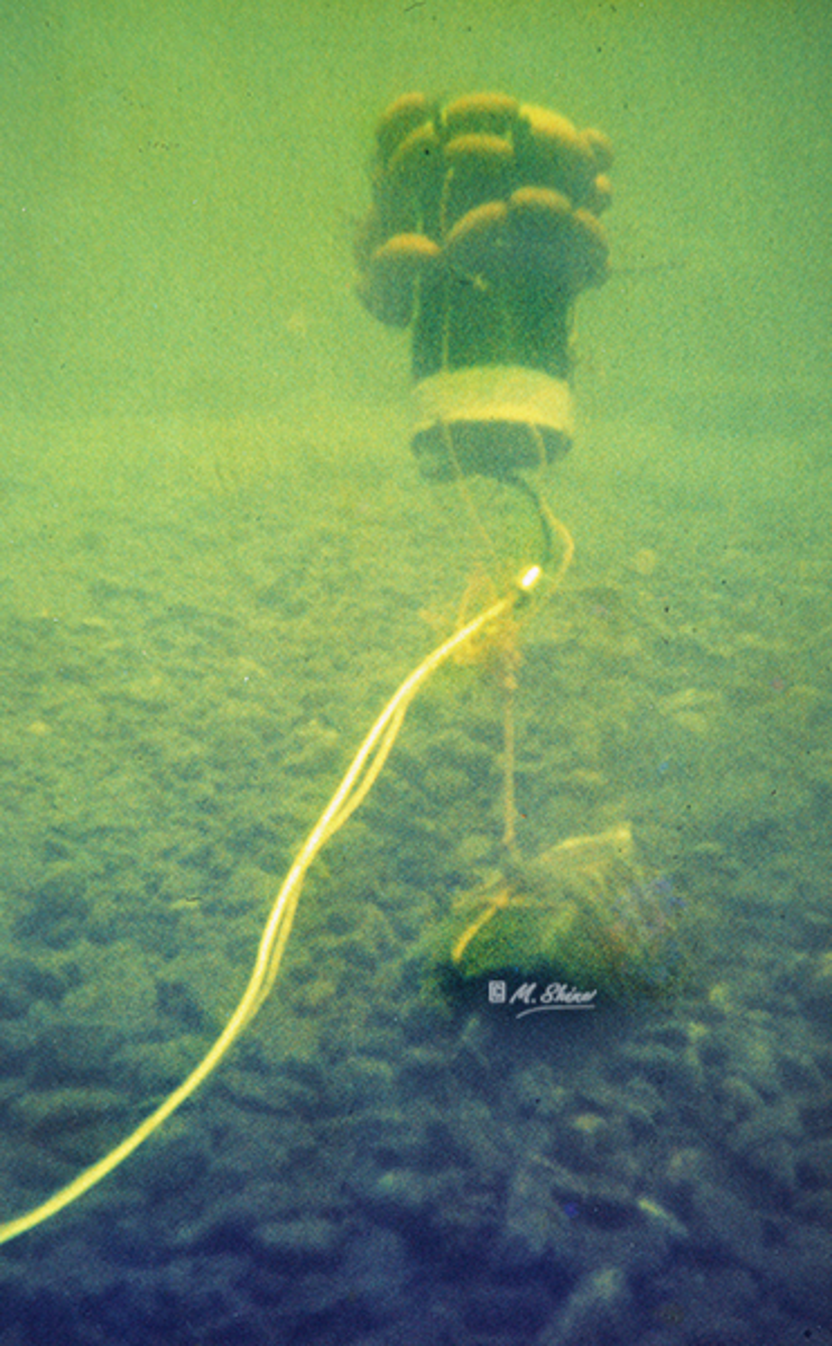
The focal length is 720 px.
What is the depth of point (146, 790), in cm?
125.9
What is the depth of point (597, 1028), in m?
0.854
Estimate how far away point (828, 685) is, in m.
1.409
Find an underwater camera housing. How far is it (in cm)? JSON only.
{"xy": [485, 272], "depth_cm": 114.0}
